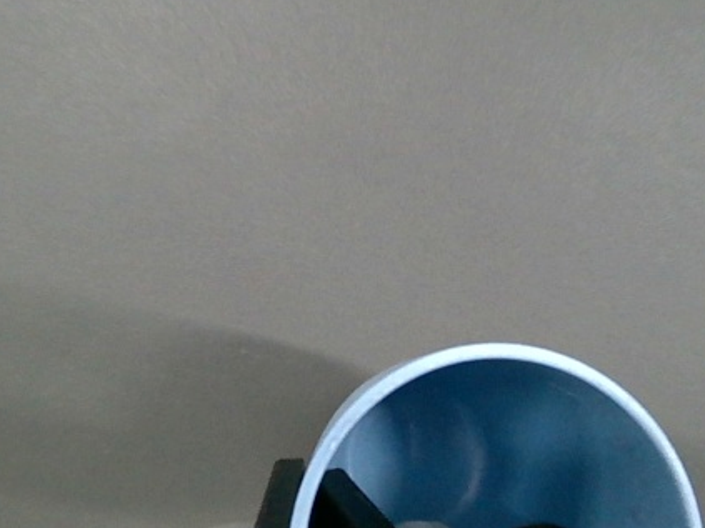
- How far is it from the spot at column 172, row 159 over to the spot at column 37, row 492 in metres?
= 0.145
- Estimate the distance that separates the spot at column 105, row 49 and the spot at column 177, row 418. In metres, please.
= 0.145
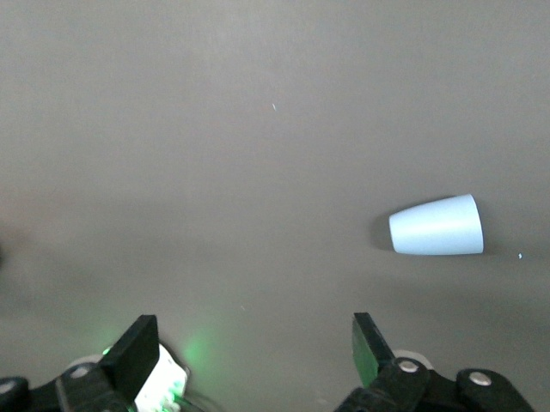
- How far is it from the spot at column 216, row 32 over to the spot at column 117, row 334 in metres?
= 0.607
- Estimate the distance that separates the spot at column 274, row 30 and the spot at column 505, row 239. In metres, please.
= 0.436
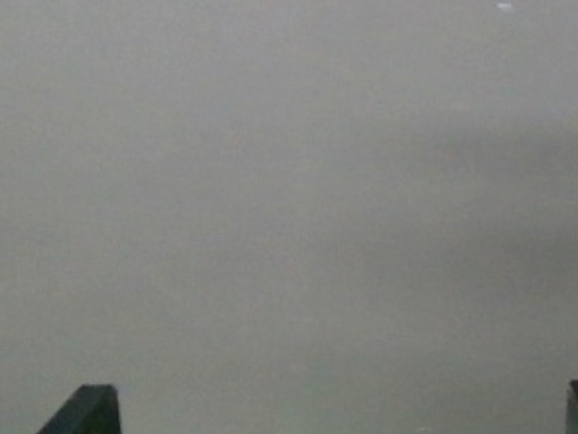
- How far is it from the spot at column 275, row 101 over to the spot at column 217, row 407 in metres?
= 0.259
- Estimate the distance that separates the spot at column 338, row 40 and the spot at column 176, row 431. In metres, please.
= 0.348
